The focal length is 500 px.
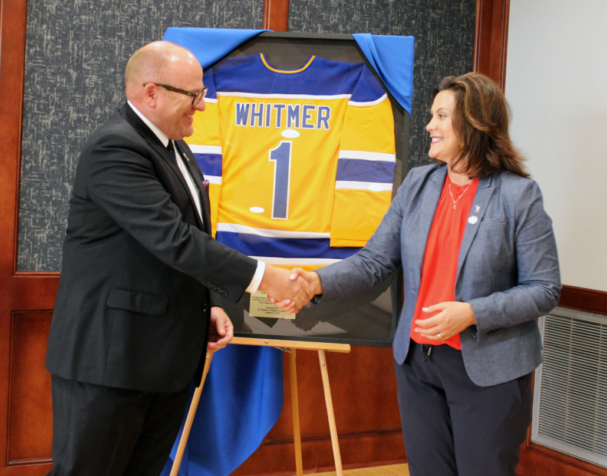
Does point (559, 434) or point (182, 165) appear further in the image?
point (559, 434)

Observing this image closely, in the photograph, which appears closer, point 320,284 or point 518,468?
point 320,284

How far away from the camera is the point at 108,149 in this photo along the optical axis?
4.38 feet

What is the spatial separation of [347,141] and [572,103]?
125cm

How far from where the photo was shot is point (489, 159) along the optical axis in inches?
58.1

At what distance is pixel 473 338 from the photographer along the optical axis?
137 cm

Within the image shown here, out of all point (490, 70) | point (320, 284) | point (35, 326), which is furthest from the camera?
point (490, 70)

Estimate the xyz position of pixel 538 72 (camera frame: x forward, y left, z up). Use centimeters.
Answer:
(264, -125, 88)

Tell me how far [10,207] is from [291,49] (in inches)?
60.3

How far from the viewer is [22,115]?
2393 millimetres

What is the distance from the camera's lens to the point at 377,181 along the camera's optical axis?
2.01m

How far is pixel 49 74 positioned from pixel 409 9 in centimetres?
193

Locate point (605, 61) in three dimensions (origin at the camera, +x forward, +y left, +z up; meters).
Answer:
(2.30, -1.39, 0.81)

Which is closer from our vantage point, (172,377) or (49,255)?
(172,377)

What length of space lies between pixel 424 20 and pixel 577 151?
1109 millimetres

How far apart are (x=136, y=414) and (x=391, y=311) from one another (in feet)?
3.43

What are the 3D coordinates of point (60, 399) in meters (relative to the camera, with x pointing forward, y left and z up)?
(1.38, 0.67, -0.45)

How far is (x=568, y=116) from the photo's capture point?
2.47 meters

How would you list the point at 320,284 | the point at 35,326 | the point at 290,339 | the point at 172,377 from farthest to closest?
the point at 35,326
the point at 290,339
the point at 320,284
the point at 172,377

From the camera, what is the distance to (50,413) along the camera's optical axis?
8.10ft

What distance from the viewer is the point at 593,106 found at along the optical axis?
7.70 feet

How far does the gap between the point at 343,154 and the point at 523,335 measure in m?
0.97

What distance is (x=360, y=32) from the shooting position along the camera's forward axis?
2.78m
